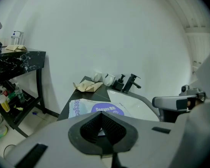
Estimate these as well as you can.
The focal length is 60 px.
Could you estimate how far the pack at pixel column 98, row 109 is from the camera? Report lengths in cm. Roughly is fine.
Around 16 cm
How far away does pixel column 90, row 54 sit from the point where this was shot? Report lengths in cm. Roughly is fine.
Around 42 cm
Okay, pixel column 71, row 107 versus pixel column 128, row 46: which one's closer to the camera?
Pixel column 71, row 107
